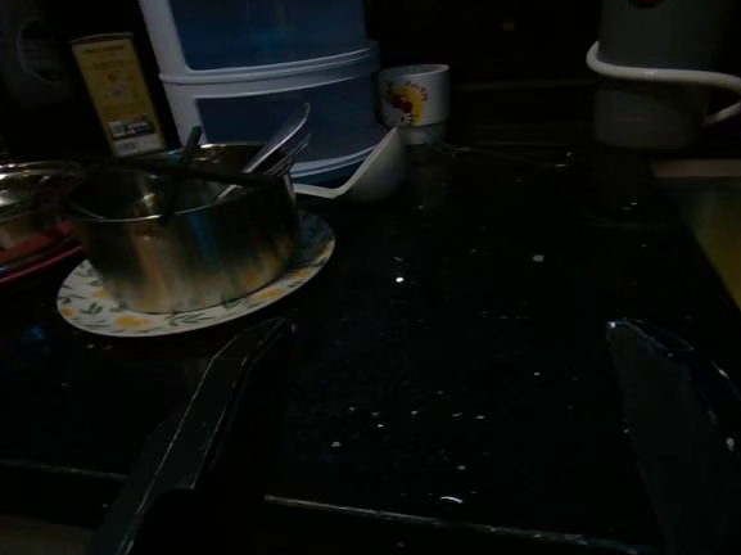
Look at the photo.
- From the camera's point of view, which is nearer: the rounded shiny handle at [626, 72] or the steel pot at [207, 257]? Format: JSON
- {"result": "steel pot"}
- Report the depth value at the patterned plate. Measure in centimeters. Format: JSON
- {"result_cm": 33.8}
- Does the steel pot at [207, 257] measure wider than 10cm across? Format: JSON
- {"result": false}
